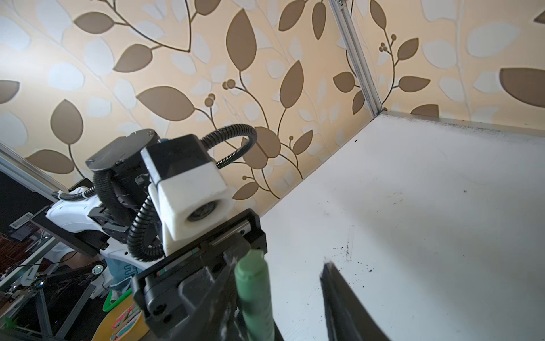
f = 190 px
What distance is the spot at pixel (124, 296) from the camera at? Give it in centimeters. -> The depth is 72.1 cm.
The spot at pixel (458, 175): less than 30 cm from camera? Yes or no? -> no
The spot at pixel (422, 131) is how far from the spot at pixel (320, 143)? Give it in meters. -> Roughly 0.341 m in a straight line.
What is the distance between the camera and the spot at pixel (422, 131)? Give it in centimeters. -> Somewhere near 56.7 cm.
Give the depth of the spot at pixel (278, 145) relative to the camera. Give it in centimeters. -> It's 74.2 cm away.
